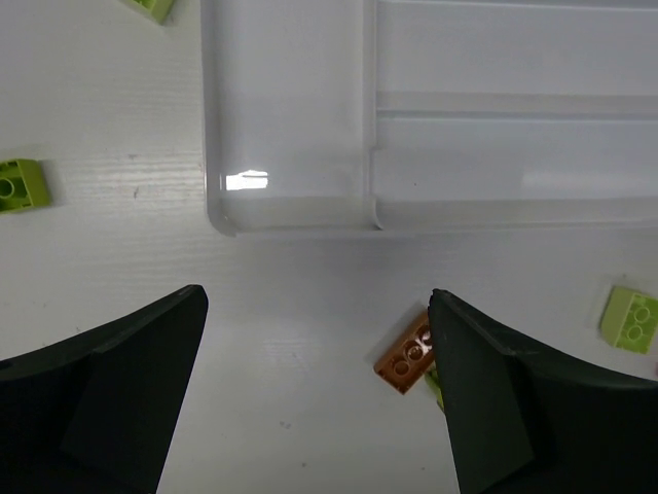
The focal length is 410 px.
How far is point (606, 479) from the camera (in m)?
0.056
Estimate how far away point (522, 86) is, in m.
0.295
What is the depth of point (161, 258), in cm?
29.4
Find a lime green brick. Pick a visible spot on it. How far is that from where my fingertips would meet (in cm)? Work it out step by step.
Where the fingertips would meet: at (312, 296), depth ≈ 14.9 cm
Lime green brick: at (19, 185), depth ≈ 25.9 cm
Ahead = object depth - fingertip depth = 25.9 - 14.9 = 11.0 cm
Right of the fingertips ≈ -19.5 cm
Down from the fingertips ≈ -5.9 cm
Total distance = √(ahead² + right² + down²) = √(11.0² + (-19.5)² + (-5.9)²) = 23.2 cm
